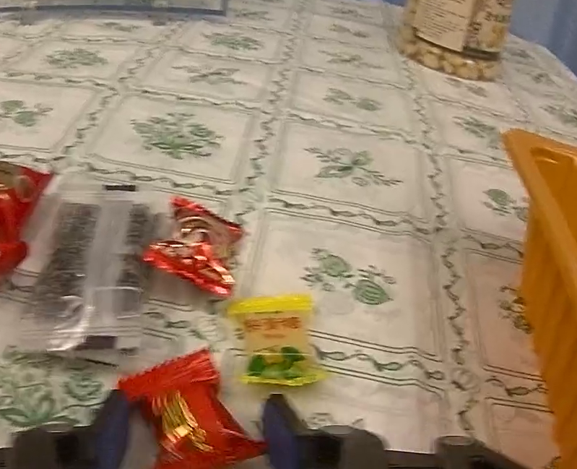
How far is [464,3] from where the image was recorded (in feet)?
1.387

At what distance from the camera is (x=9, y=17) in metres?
0.433

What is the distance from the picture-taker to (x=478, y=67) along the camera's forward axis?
18.02 inches

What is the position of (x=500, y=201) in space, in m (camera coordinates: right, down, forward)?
(0.126, -0.021, 0.303)

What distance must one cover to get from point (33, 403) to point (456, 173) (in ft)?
0.853

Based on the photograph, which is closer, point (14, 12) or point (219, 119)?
point (219, 119)

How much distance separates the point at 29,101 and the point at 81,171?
94 millimetres

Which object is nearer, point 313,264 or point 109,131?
point 313,264

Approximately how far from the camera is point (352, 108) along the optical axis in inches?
14.13

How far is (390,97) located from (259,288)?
22.5 cm

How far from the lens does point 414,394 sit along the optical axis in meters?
0.189

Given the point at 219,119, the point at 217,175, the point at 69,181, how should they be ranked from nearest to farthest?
the point at 69,181 < the point at 217,175 < the point at 219,119

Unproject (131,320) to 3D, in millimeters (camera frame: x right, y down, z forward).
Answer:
(-51, 28, 170)

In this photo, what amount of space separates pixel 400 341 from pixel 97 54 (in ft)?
1.016

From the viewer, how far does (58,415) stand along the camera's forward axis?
15.7 cm

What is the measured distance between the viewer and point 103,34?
1.348 feet

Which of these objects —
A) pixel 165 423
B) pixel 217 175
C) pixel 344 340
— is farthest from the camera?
pixel 217 175

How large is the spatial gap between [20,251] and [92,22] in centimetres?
31.5

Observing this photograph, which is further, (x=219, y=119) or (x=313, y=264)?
(x=219, y=119)

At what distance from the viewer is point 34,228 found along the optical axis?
21.8 cm

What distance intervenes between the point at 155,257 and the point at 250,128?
0.143 meters

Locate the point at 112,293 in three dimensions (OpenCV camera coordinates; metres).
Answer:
(-0.059, 0.019, 0.175)

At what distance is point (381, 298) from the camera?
0.226 meters
